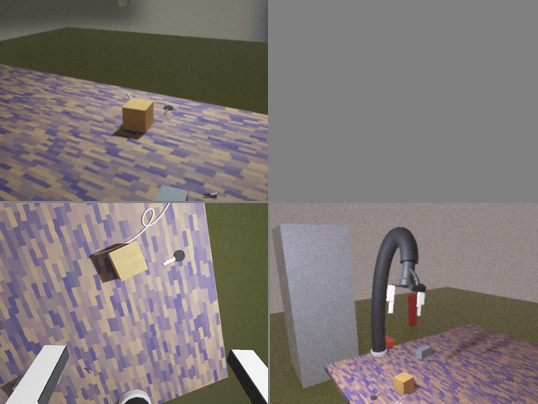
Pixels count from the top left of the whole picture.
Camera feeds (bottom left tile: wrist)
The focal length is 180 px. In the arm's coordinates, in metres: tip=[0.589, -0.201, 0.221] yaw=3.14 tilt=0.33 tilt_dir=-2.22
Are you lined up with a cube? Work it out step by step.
Cube: pixel (128, 261)
Going straight down, the gripper lands at: (111, 288)
Offset right in the image ≈ 0.027 m
Offset up in the image ≈ 0.060 m
Image right, in the arm's axes = (cos(yaw), sin(yaw)) = (cos(3.14), sin(3.14)) = (-1.000, 0.002)
Image up, in the arm's axes = (-sin(yaw), cos(yaw)) = (-0.002, -1.000)
Move = offset right × image right + offset up × image up = 0.027 × (-1.000, 0.002) + 0.060 × (-0.002, -1.000) = (-0.027, -0.060) m
New position = tip + move = (0.589, -0.201) + (-0.027, -0.060) = (0.562, -0.261) m
Length of the move = √((-0.027)² + (-0.060)²) = 0.066 m
Lined up (within 0.02 m)? 0.066 ≥ 0.02, so no
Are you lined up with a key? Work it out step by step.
Key: pixel (177, 257)
Going straight down, the gripper lands at: (111, 288)
Offset right in the image ≈ 0.152 m
Offset up in the image ≈ 0.071 m
Image right, in the arm's axes = (cos(yaw), sin(yaw)) = (cos(3.14), sin(3.14)) = (-1.000, 0.002)
Image up, in the arm's axes = (-sin(yaw), cos(yaw)) = (-0.002, -1.000)
Move = offset right × image right + offset up × image up = 0.152 × (-1.000, 0.002) + 0.071 × (-0.002, -1.000) = (-0.152, -0.071) m
New position = tip + move = (0.589, -0.201) + (-0.152, -0.071) = (0.437, -0.272) m
Length of the move = √((-0.152)² + (-0.071)²) = 0.168 m
Lined up (within 0.02 m)? 0.168 ≥ 0.02, so no
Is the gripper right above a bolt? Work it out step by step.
Bolt: pixel (88, 370)
Going straight down, the gripper lands at: (111, 288)
Offset right in the image ≈ -0.058 m
Offset up in the image ≈ -0.201 m
Image right, in the arm's axes = (cos(yaw), sin(yaw)) = (cos(3.14), sin(3.14)) = (-1.000, 0.002)
Image up, in the arm's axes = (-sin(yaw), cos(yaw)) = (-0.002, -1.000)
Move = offset right × image right + offset up × image up = -0.058 × (-1.000, 0.002) + (-0.201) × (-0.002, -1.000) = (0.058, 0.201) m
New position = tip + move = (0.589, -0.201) + (0.058, 0.201) = (0.647, 0.000) m
Length of the move = √(0.058² + 0.201²) = 0.209 m
Lined up (within 0.02 m)? 0.209 ≥ 0.02, so no
